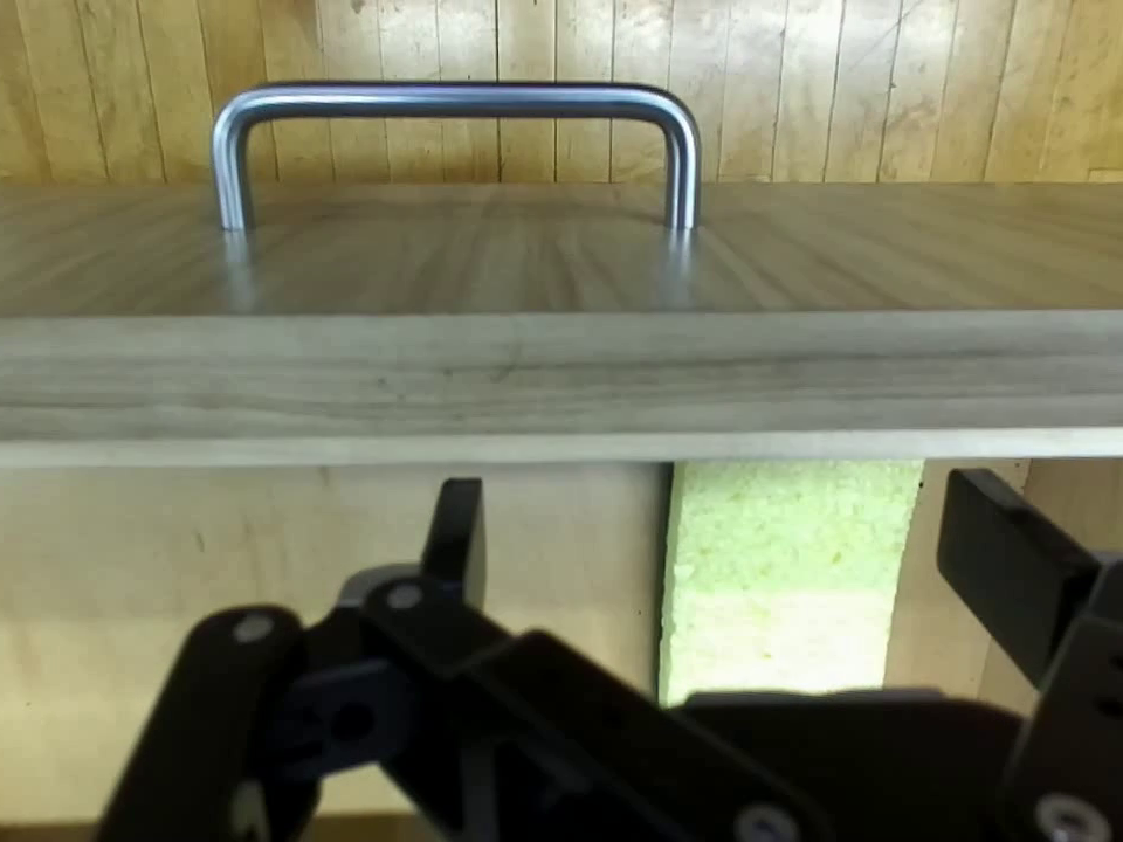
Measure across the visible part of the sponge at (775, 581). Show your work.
True size ≈ 6.8 cm
Edges: (665, 581), (898, 581)
Size in the image = 898 - 665 = 233 px
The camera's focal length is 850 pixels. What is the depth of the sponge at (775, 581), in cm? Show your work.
Distance = focal length · true size / size in the image = 850 · 6.8 / 233 = 24.8 cm
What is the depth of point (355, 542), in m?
0.26
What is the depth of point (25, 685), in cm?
27.6
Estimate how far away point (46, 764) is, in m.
0.29
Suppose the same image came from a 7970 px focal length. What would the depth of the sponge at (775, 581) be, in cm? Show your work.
Distance = focal length · true size / size in the image = 7970 · 6.8 / 233 = 232.6 cm
